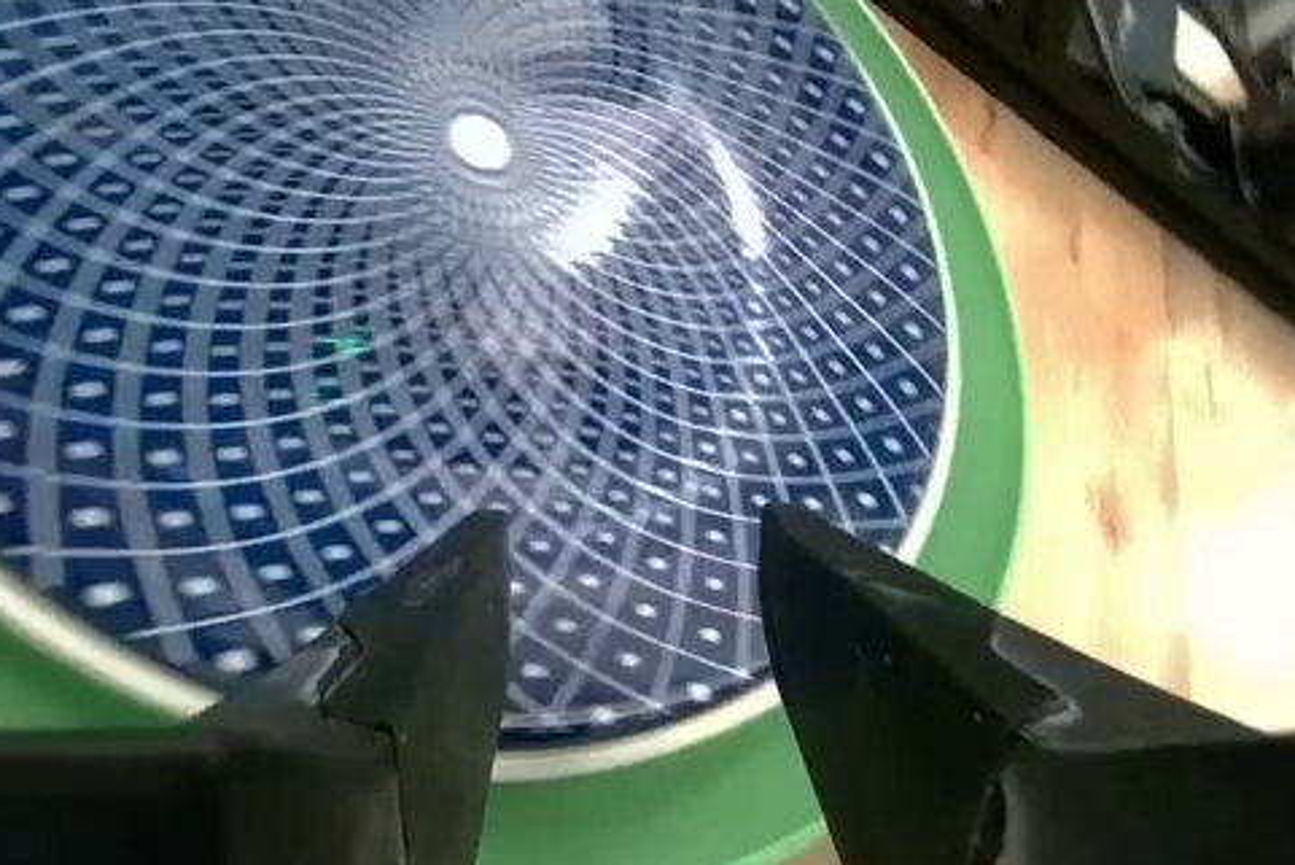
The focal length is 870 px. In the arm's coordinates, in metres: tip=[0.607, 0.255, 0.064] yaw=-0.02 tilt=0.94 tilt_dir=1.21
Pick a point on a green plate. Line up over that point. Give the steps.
Green plate: at (984, 478)
Where the gripper would land: (460, 664)
Error right in the image ≈ 0.105 m
Error up in the image ≈ 0.042 m
Image right, in the arm's axes = (cos(yaw), sin(yaw)) = (cos(-0.02), sin(-0.02)) = (1.000, -0.020)
Image up, in the arm's axes = (-sin(yaw), cos(yaw)) = (0.020, 1.000)
Move = error right × image right + error up × image up = 0.105 × (1.000, -0.020) + 0.042 × (0.020, 1.000) = (0.106, 0.040) m
New position = tip + move = (0.607, 0.255) + (0.106, 0.040) = (0.713, 0.295) m
Length of the move = √(0.106² + 0.040²) = 0.113 m
Lined up before moving (within 0.02 m)? 0.113 ≥ 0.02, so no
